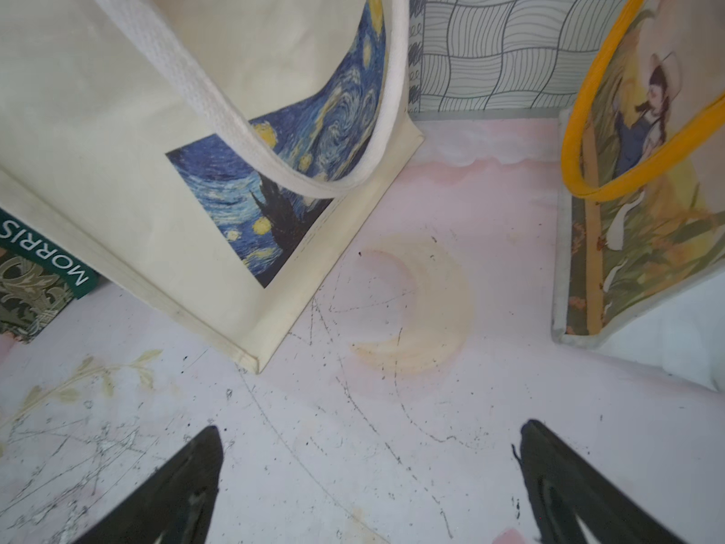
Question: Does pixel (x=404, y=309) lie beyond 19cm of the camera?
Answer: yes

